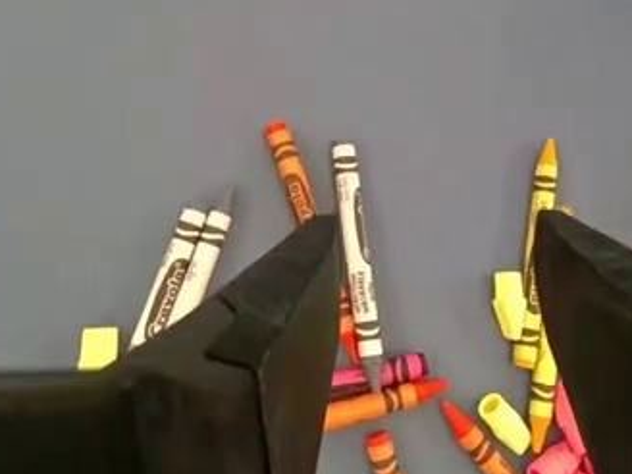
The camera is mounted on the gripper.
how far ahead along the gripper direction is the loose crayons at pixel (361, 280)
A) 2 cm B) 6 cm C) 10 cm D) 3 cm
C
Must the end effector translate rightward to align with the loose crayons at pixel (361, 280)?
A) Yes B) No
B
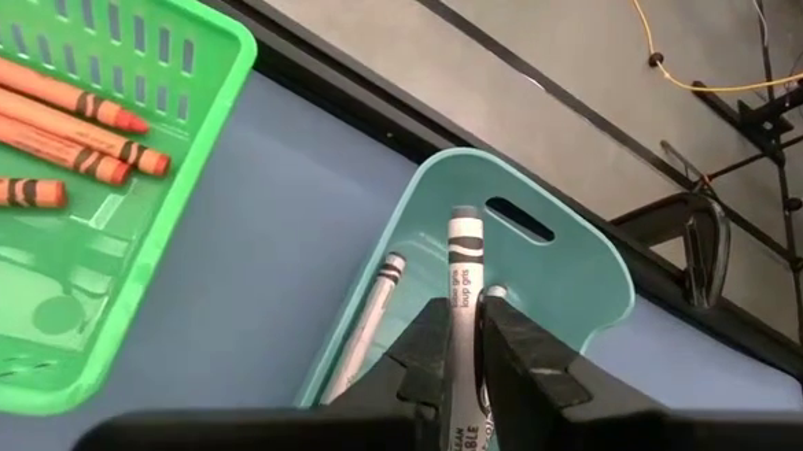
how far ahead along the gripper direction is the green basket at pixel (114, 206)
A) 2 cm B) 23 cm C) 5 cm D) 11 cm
C
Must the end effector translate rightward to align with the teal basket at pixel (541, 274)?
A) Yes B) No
A
